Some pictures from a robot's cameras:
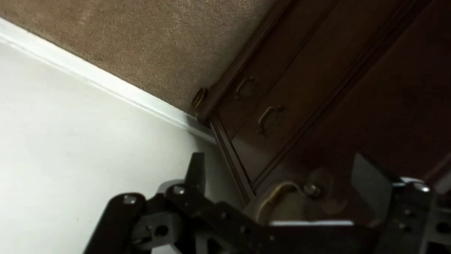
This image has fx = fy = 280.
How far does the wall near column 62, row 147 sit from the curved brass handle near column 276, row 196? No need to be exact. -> 16 inches
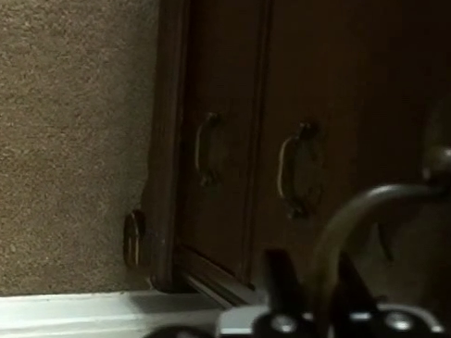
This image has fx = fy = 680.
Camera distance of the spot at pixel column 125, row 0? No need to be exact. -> 32 inches
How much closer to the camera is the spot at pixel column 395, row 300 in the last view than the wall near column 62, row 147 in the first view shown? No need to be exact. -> 12 inches
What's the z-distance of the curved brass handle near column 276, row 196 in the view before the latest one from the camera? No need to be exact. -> 9 inches
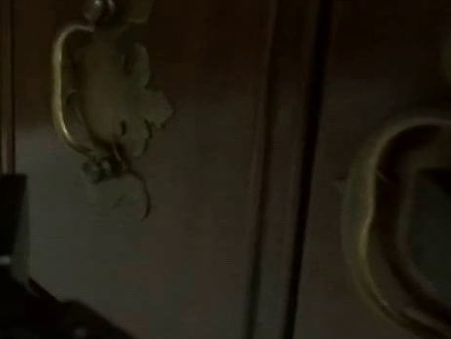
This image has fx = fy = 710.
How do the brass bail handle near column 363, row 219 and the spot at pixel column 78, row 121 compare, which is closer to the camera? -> the brass bail handle near column 363, row 219
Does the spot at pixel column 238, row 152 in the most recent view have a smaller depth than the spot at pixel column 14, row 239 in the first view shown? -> yes
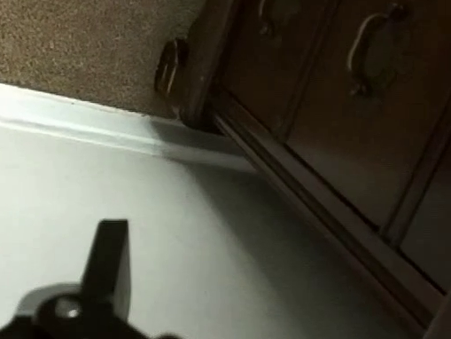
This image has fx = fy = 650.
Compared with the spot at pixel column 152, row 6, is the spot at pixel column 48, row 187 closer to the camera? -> yes
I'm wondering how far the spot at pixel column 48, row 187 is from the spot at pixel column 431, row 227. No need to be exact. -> 14 inches
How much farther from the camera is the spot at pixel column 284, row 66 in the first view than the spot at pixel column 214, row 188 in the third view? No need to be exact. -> 15 inches
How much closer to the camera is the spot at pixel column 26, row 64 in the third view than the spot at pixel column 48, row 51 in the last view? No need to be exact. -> 18 inches
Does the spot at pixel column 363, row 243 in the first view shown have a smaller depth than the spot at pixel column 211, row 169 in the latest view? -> yes
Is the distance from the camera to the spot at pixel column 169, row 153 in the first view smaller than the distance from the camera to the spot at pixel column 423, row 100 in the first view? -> no
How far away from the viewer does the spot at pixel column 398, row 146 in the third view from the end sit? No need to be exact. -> 16 inches
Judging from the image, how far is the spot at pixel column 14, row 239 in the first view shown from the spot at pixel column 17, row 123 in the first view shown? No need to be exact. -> 9 inches
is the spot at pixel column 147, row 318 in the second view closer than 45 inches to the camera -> yes
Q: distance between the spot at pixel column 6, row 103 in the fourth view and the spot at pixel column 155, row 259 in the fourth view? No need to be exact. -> 12 inches
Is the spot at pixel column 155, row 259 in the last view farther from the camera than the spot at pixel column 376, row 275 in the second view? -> yes
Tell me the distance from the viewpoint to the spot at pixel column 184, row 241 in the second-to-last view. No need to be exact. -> 10 inches
